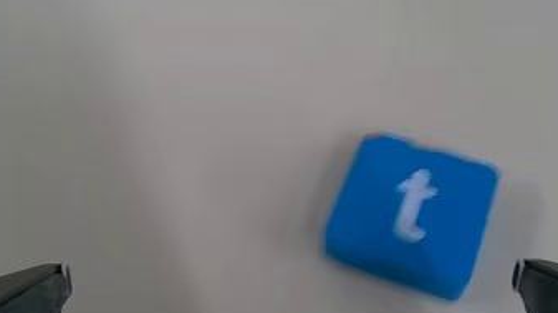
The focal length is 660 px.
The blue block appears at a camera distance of 13.9 centimetres.
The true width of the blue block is 3.1 centimetres.
